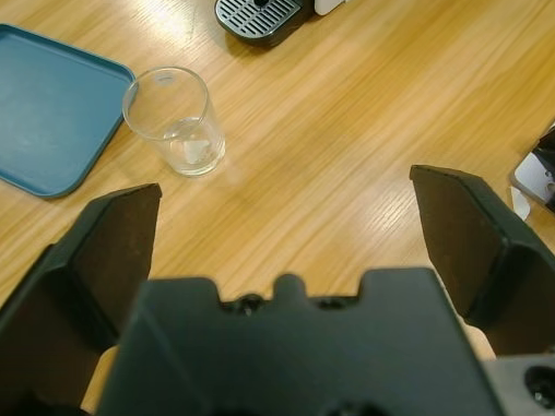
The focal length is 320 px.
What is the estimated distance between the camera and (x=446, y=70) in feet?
1.18

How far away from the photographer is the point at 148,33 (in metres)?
0.40

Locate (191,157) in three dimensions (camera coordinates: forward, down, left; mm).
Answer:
(312, -48, 82)

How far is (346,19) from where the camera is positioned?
388mm

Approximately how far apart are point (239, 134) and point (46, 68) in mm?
252

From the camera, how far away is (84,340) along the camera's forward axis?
3.21 inches

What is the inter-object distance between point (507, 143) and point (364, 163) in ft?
0.50

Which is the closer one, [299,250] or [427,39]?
[299,250]

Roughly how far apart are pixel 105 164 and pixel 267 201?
17.9 cm

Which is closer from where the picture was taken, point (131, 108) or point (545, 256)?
point (545, 256)

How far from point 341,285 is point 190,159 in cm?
18.6

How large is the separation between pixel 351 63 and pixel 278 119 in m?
0.11

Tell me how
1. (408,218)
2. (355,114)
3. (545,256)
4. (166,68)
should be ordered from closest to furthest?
(545,256) → (166,68) → (408,218) → (355,114)

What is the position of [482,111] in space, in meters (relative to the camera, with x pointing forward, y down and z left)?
(0.344, -0.104, -0.221)

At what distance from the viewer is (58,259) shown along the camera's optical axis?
0.243ft

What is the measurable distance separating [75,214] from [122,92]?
0.15 m

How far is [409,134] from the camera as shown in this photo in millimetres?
341

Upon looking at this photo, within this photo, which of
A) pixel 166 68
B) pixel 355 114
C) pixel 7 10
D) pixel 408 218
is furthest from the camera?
pixel 7 10

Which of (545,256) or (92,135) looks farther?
(92,135)

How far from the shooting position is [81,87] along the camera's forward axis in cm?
37.8

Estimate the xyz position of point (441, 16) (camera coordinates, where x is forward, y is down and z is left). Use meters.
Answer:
(0.382, -0.229, -0.197)

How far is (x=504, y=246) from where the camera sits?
7.2 cm

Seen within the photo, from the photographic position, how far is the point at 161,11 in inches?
16.01
